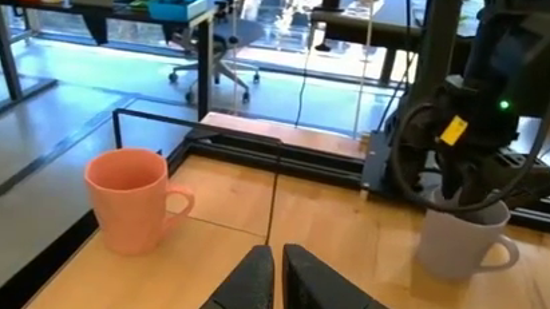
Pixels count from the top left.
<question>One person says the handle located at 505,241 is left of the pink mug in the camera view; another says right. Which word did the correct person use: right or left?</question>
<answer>right</answer>
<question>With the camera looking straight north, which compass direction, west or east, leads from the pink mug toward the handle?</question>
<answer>east</answer>
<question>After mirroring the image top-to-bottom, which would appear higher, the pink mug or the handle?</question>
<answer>the handle</answer>
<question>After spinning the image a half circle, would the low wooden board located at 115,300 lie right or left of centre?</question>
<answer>right</answer>
